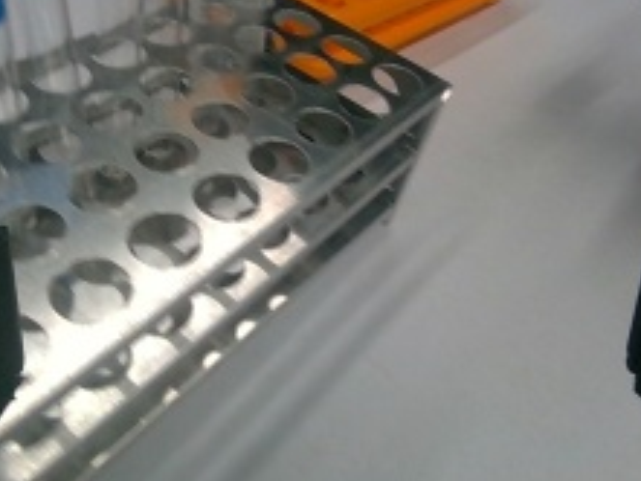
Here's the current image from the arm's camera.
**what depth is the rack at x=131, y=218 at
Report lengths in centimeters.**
I'd say 15.8cm.

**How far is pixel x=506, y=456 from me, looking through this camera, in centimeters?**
Maybe 22.7cm.

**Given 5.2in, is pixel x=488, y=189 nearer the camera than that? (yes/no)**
No

